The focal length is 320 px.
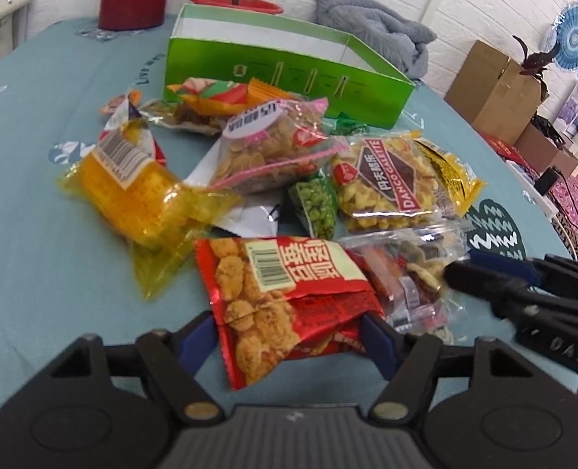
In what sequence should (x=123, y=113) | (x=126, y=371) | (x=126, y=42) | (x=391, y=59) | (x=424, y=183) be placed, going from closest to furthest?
(x=126, y=371) < (x=123, y=113) < (x=424, y=183) < (x=126, y=42) < (x=391, y=59)

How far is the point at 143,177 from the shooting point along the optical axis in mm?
152

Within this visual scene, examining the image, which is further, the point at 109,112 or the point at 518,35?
the point at 518,35

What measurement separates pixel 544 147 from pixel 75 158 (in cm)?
116.6

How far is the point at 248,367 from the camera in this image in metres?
0.134

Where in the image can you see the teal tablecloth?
(6, 210)

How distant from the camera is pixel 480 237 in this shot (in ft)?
0.941

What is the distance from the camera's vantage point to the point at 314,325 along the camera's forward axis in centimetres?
14.7

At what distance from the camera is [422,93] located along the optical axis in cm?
58.8

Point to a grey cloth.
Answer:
[374,24]

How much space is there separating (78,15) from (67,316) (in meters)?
0.726

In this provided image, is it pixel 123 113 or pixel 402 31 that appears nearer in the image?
pixel 123 113

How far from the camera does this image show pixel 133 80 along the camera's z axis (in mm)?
313

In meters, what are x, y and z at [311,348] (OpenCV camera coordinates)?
(0.011, 0.057, 0.156)

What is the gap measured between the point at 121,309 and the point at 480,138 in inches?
24.53

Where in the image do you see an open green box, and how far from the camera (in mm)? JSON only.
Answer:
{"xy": [287, 77], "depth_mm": 303}

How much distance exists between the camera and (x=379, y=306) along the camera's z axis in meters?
0.168

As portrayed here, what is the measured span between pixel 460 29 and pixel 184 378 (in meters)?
1.012

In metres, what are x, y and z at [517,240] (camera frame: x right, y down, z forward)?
(0.273, 0.006, 0.317)

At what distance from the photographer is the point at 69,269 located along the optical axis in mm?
155
